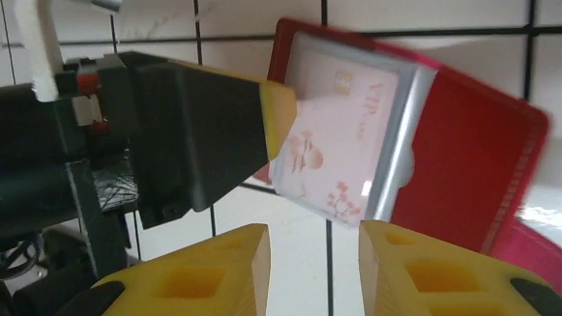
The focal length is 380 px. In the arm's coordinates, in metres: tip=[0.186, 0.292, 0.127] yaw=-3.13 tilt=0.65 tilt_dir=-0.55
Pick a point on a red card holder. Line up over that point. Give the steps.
Red card holder: pixel (481, 136)
Spot straight below the gripper: (431, 146)
Error right in the picture ≈ 0.021 m
Error up in the picture ≈ 0.006 m
Picture right, in the arm's axes = (cos(yaw), sin(yaw)) = (cos(-3.13), sin(-3.13)) = (-1.000, -0.012)
Picture up, in the arm's axes = (-sin(yaw), cos(yaw)) = (0.012, -1.000)
Move = error right * picture right + error up * picture up = 0.021 * (-1.000, -0.012) + 0.006 * (0.012, -1.000) = (-0.021, -0.006) m
New position = tip + move = (0.186, 0.292) + (-0.021, -0.006) = (0.165, 0.286) m
Distance to move = sqrt((-0.021)^2 + (-0.006)^2) = 0.022 m
Lined up before moving (within 0.02 m)? 0.022 >= 0.02, so no
